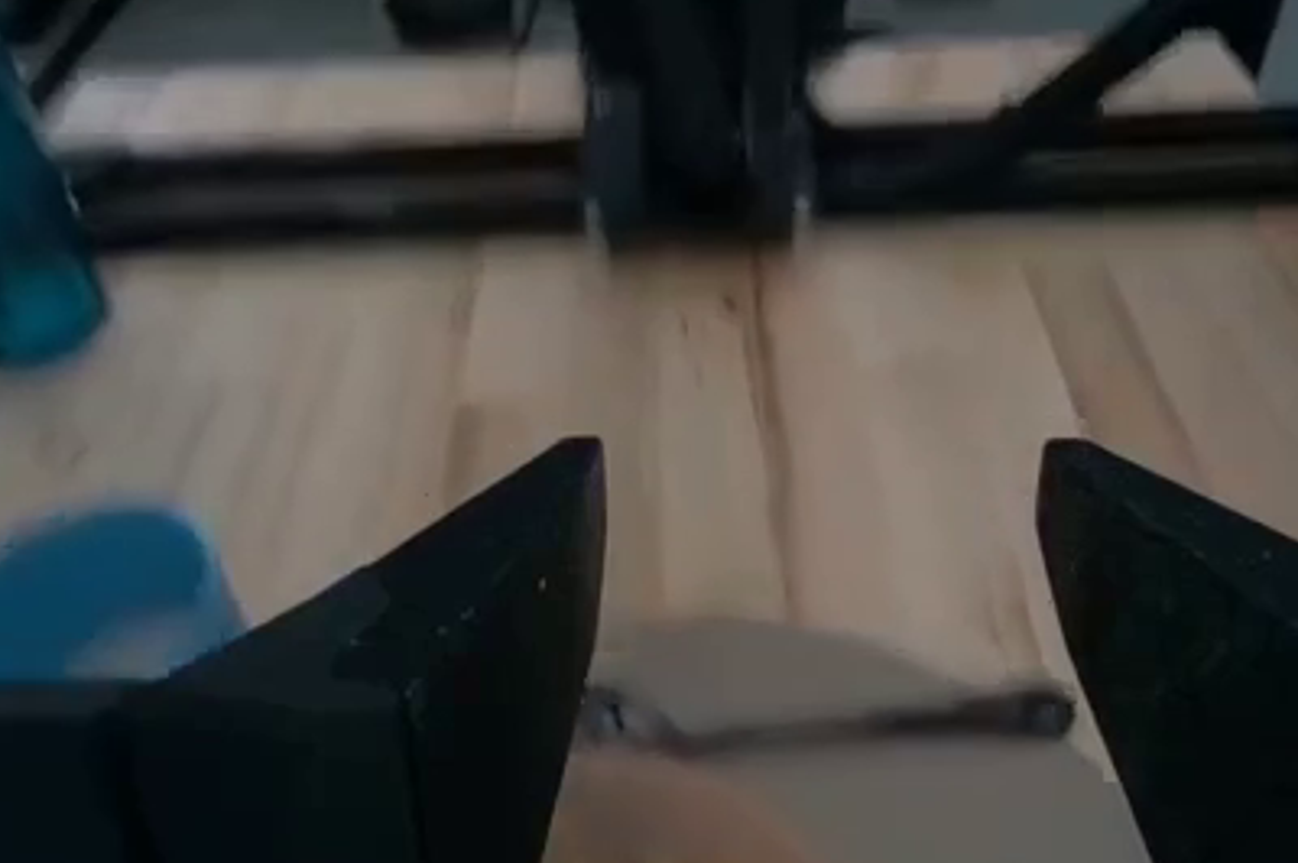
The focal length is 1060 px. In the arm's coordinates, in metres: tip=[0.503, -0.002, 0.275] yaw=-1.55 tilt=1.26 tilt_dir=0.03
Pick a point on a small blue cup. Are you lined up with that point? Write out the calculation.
Small blue cup: at (108, 575)
Spot straight below the gripper: below the picture
Gap right in the picture ≈ -0.210 m
Gap up in the picture ≈ 0.125 m
Picture right, in the arm's axes = (cos(yaw), sin(yaw)) = (cos(-1.55), sin(-1.55)) = (0.021, -1.000)
Picture up, in the arm's axes = (-sin(yaw), cos(yaw)) = (1.000, 0.021)
Move = gap right * picture right + gap up * picture up = -0.210 * (0.021, -1.000) + 0.125 * (1.000, 0.021) = (0.121, 0.213) m
Target = tip + move = (0.503, -0.002) + (0.121, 0.213) = (0.624, 0.211) m
Distance to move = sqrt(0.121^2 + 0.213^2) = 0.245 m
Lined up (within 0.02 m)? 0.245 >= 0.02, so no
